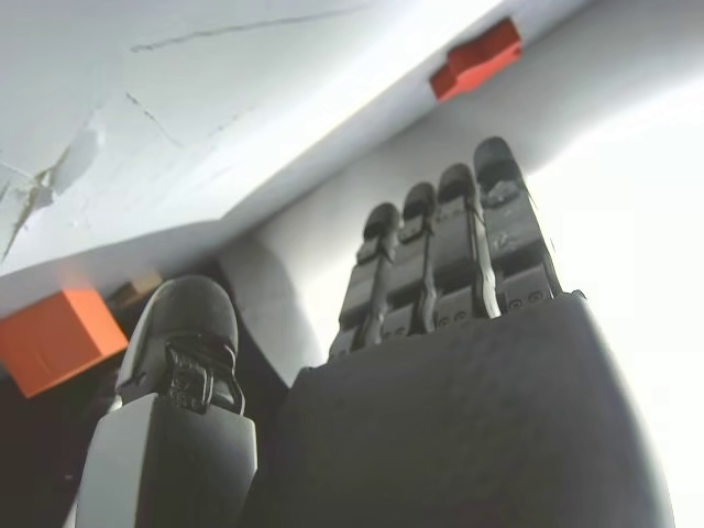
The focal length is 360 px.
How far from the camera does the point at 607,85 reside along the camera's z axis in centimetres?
28.5

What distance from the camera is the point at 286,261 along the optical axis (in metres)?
0.473

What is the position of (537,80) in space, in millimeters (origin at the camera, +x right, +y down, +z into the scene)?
(134, -167, 301)

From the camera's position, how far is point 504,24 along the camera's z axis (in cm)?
21.0

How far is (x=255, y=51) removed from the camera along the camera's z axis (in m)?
0.109

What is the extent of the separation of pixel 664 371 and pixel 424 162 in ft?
1.016

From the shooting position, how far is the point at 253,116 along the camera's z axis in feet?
0.489

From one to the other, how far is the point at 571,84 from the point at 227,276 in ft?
1.541

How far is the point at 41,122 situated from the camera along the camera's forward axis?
0.293 feet

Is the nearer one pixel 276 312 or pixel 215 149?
pixel 215 149

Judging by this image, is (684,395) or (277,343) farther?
(277,343)

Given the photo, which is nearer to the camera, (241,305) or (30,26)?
(30,26)

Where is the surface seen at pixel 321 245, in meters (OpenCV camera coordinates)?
(-0.067, -0.043, 0.442)

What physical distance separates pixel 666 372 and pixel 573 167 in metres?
0.218

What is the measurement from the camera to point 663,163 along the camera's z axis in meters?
0.292

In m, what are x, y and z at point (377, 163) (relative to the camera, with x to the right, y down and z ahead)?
(0.001, -0.123, 0.377)

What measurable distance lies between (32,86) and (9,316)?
26.9 cm

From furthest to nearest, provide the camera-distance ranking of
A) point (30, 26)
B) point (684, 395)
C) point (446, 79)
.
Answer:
1. point (684, 395)
2. point (446, 79)
3. point (30, 26)

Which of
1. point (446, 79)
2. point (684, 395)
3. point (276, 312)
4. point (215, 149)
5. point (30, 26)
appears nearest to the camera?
point (30, 26)

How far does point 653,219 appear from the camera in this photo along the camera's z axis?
0.309 m

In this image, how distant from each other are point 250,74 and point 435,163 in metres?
0.261

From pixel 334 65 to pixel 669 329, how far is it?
0.369 meters

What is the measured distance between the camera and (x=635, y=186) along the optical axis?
30.4cm
